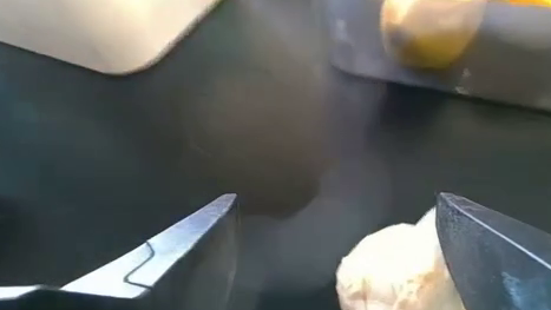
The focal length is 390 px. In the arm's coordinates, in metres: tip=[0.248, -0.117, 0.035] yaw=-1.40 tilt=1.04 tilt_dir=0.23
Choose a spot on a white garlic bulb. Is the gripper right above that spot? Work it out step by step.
White garlic bulb: at (398, 284)
Going straight down, the gripper lands at: (349, 277)
Gap right in the picture ≈ 0.013 m
Gap up in the picture ≈ -0.017 m
Picture right, in the arm's axes = (cos(yaw), sin(yaw)) = (cos(-1.40), sin(-1.40)) = (0.170, -0.985)
Picture up, in the arm's axes = (-sin(yaw), cos(yaw)) = (0.985, 0.170)
Move = gap right × picture right + gap up × picture up = 0.013 × (0.170, -0.985) + (-0.017) × (0.985, 0.170) = (-0.015, -0.016) m
Goal = tip + move = (0.248, -0.117) + (-0.015, -0.016) = (0.233, -0.133) m
Length of the move = √((-0.015)² + (-0.016)²) = 0.022 m
Lined up (within 0.02 m)? 0.022 ≥ 0.02, so no
